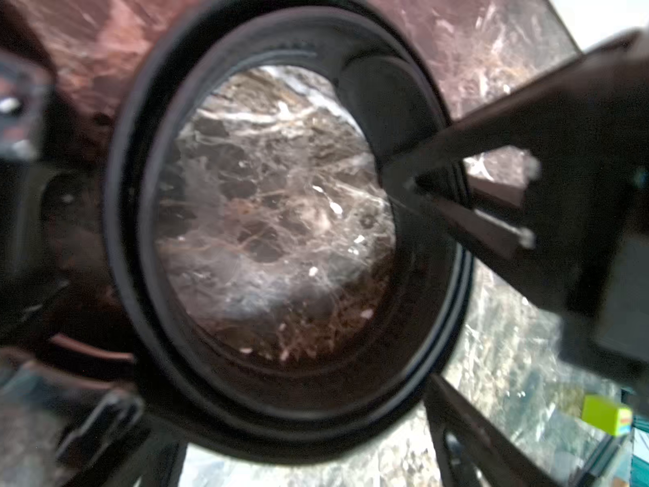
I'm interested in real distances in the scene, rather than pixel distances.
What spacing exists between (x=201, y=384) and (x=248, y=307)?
0.031m

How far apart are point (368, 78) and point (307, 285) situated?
0.083m

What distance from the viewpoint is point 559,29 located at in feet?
0.780

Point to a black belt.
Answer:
(129,236)

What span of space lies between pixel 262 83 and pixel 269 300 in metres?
0.078

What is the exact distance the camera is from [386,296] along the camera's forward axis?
144 millimetres

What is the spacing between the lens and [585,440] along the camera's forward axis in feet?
1.214

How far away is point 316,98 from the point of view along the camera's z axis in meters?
0.114

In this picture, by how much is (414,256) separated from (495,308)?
11.5 cm

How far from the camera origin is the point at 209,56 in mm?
68

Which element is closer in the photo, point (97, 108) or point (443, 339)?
point (97, 108)

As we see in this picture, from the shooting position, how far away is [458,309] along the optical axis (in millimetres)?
130

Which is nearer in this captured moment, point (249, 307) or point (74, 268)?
point (74, 268)

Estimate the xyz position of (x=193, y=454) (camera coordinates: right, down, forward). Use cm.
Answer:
(-4.7, 7.1, 9.7)

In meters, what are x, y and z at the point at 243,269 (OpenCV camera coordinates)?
(-0.031, 0.009, 0.102)

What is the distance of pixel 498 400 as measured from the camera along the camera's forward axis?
0.227 meters

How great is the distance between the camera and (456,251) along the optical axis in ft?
0.413

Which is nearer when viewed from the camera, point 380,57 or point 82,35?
point 82,35
